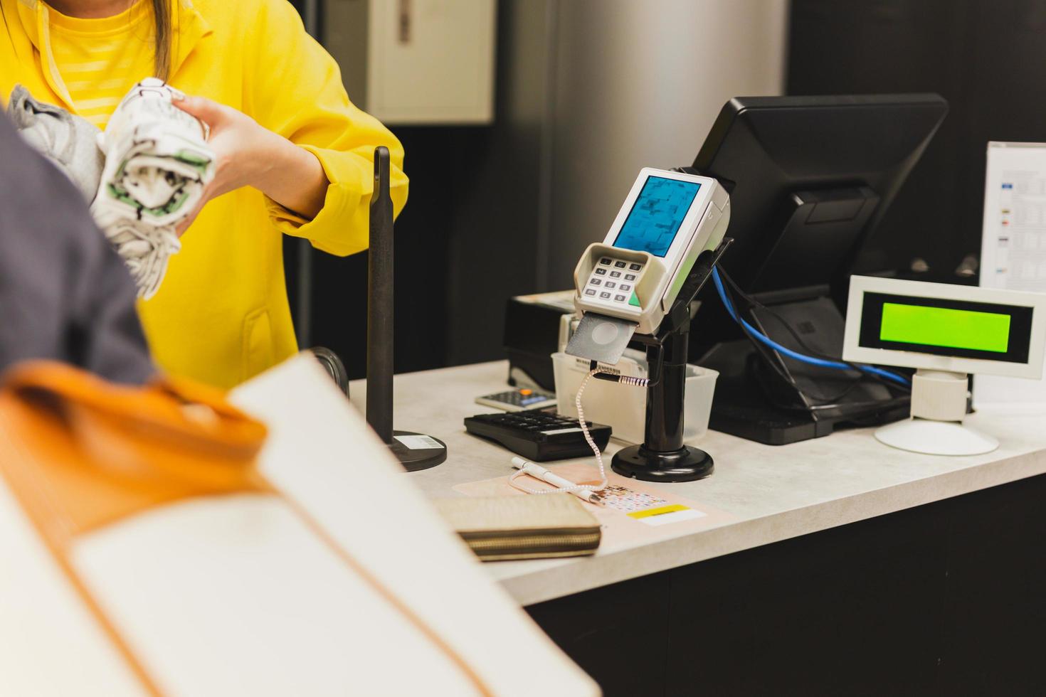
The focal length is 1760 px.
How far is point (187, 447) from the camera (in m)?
0.939
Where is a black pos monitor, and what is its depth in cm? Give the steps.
Position in the image: (800, 251)
Opposite edges: (765, 442), (828, 97)
Apparent size = sqrt((828 - 765)**2 + (442 - 97)**2) = 351 px
Real size ~ 34.2 cm
Depth = focal length * real size / apparent size = 1760 * 34.2 / 351 = 171.5 cm
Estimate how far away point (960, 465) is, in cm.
159.7
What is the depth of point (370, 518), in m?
0.997
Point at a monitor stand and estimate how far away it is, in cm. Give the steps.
Position in the image: (796, 394)
Opposite edges: (700, 363), (907, 396)
Apparent size = sqrt((907 - 700)**2 + (396 - 363)**2) = 210 px
Real size ~ 20.6 cm
Depth = focal length * real size / apparent size = 1760 * 20.6 / 210 = 172.6 cm
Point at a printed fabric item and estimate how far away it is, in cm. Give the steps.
Position in the image: (149, 180)
Opposite edges: (139, 295), (160, 80)
Apparent size = sqrt((160 - 139)**2 + (295 - 80)**2) = 216 px
Real size ~ 14.4 cm
Depth = focal length * real size / apparent size = 1760 * 14.4 / 216 = 117.3 cm
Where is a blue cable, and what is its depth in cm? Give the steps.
Position in the image: (792, 352)
Opposite edges: (712, 279), (909, 385)
Apparent size = sqrt((909 - 712)**2 + (385 - 279)**2) = 224 px
Real size ~ 21.7 cm
Depth = focal length * real size / apparent size = 1760 * 21.7 / 224 = 170.5 cm
